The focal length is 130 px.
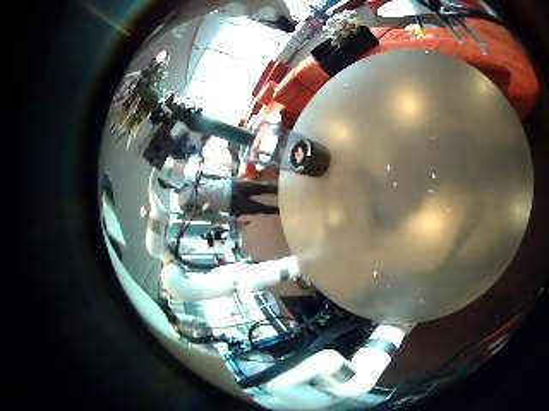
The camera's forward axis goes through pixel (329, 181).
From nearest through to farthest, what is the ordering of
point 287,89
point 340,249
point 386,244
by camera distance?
1. point 386,244
2. point 340,249
3. point 287,89

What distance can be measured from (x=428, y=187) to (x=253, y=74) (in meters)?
5.18

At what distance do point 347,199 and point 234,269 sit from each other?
1.657ft

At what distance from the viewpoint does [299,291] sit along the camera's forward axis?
1445 mm

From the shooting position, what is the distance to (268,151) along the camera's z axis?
10.85 inches

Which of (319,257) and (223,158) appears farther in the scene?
(223,158)

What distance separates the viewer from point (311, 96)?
141.5 centimetres

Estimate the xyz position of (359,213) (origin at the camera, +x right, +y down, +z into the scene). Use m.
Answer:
(0.078, 0.086, 0.331)

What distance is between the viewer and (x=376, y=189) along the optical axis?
1.014 ft

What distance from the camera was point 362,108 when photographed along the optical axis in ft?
1.19

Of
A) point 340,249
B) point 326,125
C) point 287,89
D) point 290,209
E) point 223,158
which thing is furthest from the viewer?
point 223,158

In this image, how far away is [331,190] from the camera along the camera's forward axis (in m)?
0.40

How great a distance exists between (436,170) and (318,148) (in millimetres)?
321

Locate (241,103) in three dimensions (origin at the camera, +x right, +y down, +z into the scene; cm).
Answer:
(-318.6, -278.1, 356.8)

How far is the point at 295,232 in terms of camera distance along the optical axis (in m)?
0.49

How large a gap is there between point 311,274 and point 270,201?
7.403 ft

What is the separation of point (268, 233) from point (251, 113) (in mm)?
3497

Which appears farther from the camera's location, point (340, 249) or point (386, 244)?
point (340, 249)

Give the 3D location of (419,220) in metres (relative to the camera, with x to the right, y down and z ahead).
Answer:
(0.191, 0.083, 0.233)

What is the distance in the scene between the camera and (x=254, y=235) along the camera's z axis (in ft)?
9.02

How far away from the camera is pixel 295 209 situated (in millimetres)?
513

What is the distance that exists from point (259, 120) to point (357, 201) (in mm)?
319

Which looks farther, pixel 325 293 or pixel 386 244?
pixel 325 293
